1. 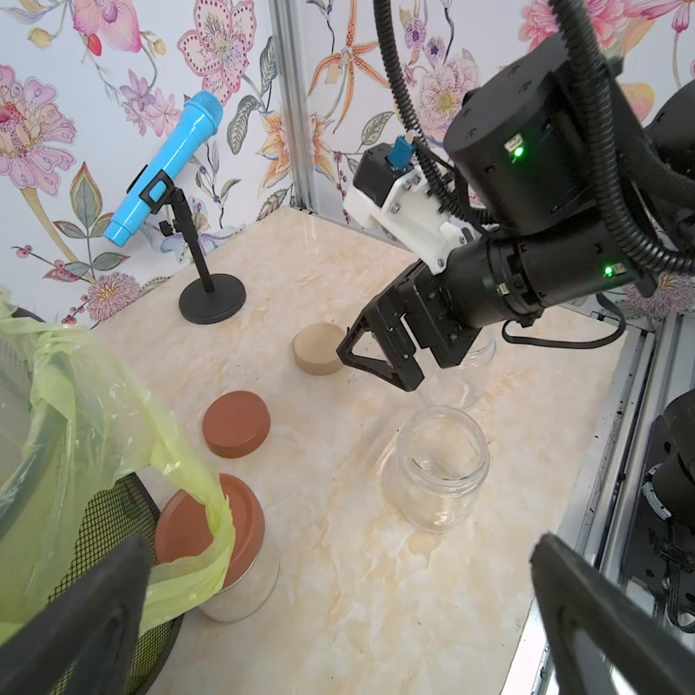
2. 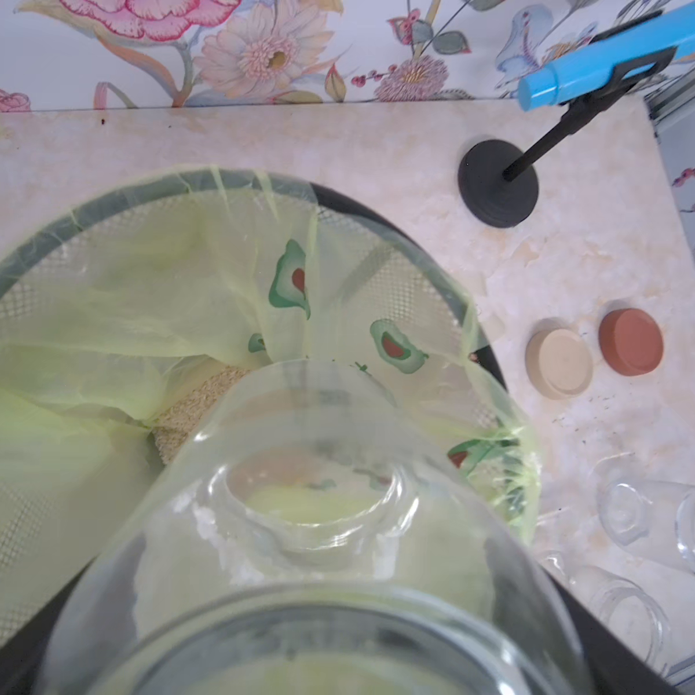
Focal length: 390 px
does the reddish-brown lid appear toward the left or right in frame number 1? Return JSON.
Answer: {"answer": "left"}
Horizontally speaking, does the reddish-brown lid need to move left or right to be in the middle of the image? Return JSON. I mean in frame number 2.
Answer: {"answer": "left"}
